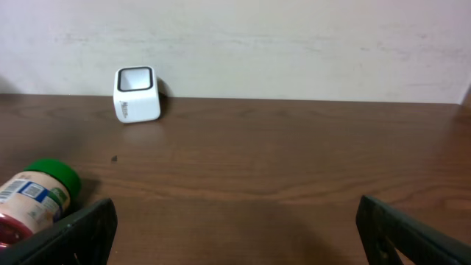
Input: Could you tell me the width of the scanner? Don't use digits.
Output: Eighty-seven millimetres
Input: distance the jar at (33,199) and the scanner at (137,94)
Don't use digits.
Output: Two hundred seventy-five millimetres
Input: What is the distance between the camera and the scanner? Don't use digits.
Output: Four hundred seventy-five millimetres
